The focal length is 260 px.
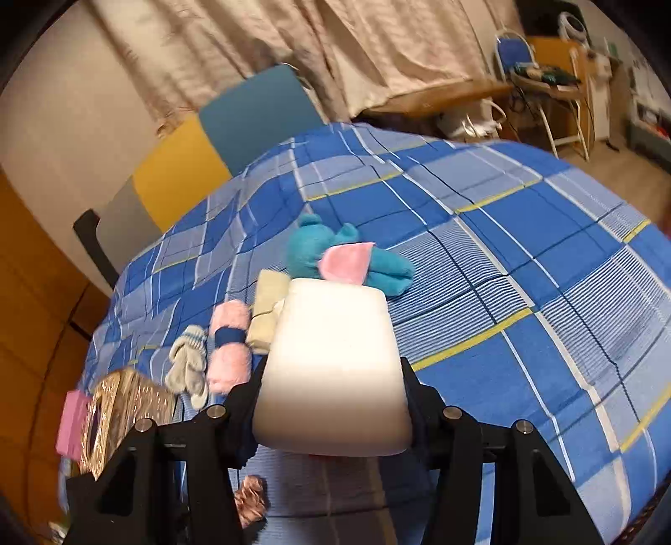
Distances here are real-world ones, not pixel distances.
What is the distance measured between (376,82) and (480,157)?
29.18 inches

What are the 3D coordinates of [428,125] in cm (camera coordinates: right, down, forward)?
(30.3, -53.4, 65.7)

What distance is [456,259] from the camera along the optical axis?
0.246 metres

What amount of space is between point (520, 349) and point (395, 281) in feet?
0.436

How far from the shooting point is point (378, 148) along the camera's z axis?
51.6 cm

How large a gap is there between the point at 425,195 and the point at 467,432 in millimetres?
337

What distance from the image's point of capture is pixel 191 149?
2.385 ft

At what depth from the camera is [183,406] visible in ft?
0.910

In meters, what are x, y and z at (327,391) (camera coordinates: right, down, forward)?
(-0.002, 0.035, 0.087)

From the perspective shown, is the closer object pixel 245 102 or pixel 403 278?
pixel 403 278

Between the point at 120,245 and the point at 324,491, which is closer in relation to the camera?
the point at 324,491

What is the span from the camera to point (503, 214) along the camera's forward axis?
0.830ft

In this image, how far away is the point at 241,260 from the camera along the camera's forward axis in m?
0.444

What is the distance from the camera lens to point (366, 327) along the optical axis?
0.116 m

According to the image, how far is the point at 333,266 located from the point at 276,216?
25.3 cm

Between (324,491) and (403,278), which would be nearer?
(324,491)

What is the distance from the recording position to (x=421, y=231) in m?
0.292

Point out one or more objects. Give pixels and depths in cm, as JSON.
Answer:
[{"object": "sponge", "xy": [334, 369], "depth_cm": 9.5}]
